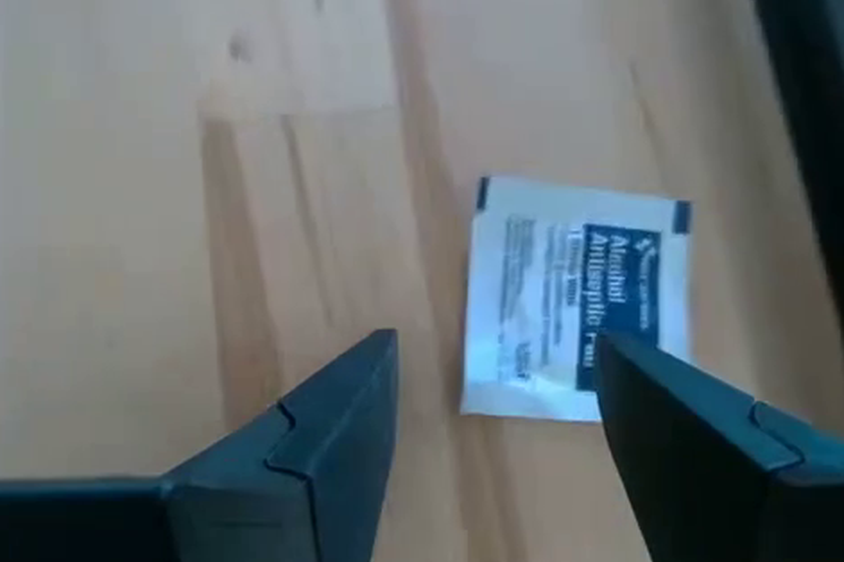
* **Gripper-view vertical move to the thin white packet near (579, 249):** Up.
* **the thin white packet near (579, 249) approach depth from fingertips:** 0.03 m.
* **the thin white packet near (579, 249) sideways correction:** Right: 0.02 m.
